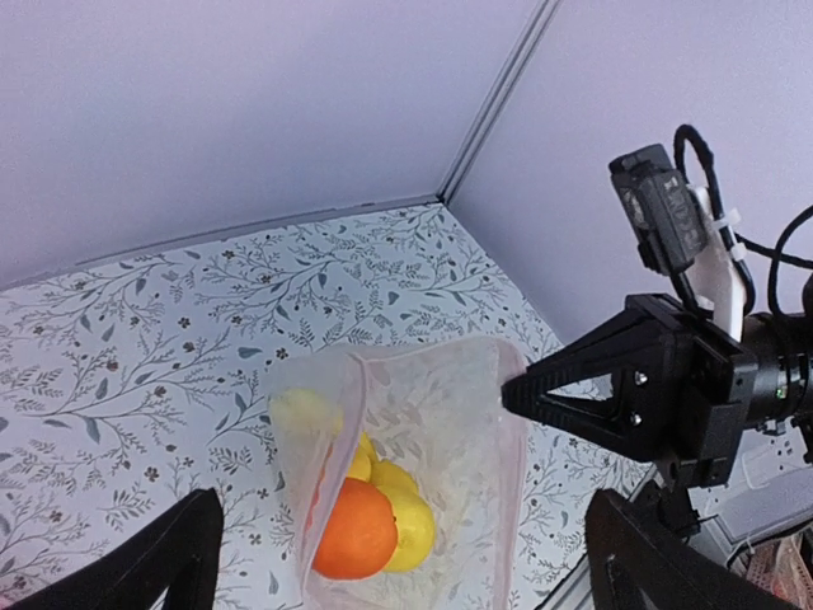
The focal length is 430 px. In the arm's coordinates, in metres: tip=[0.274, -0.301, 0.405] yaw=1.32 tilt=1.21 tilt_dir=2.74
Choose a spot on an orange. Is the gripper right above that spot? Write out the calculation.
Orange: pixel (360, 539)
Going straight down, the gripper lands at: (262, 587)
Error right in the picture ≈ 0.041 m
Error up in the picture ≈ 0.028 m
Picture right, in the arm's axes = (cos(yaw), sin(yaw)) = (cos(1.32), sin(1.32)) = (0.248, 0.969)
Picture up, in the arm's axes = (-sin(yaw), cos(yaw)) = (-0.969, 0.248)
Move = error right × picture right + error up × picture up = 0.041 × (0.248, 0.969) + 0.028 × (-0.969, 0.248) = (-0.017, 0.047) m
New position = tip + move = (0.274, -0.301) + (-0.017, 0.047) = (0.257, -0.254) m
Distance to move = √((-0.017)² + 0.047²) = 0.050 m
Lined up (within 0.02 m)? 0.050 ≥ 0.02, so no
